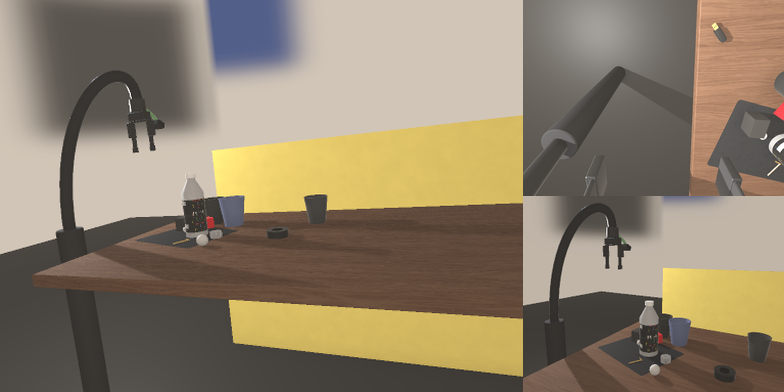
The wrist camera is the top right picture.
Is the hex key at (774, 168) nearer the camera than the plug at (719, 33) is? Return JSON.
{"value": false}

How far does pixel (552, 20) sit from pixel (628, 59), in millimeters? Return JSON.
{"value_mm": 500}

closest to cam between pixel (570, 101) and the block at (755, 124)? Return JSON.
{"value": "block at (755, 124)"}

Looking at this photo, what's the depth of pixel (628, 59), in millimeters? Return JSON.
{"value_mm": 1125}

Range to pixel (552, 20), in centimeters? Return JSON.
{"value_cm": 104.4}

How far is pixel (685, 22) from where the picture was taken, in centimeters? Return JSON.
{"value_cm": 104.4}

